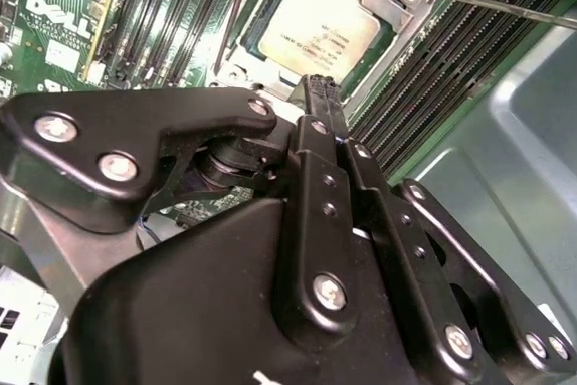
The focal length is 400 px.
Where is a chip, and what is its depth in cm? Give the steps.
Location: (321, 32)
Edges: (279, 7), (362, 57)
Size in the image = √((362 − 279)² + (57 − 7)²) = 97 px
Physical size ≈ 4.3 cm
Distance from the camera = focal length × physical size / size in the image = 400 × 4.3 / 97 = 17.7 cm
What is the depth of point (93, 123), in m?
0.078
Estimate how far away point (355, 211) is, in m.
0.113
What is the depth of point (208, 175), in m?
0.114
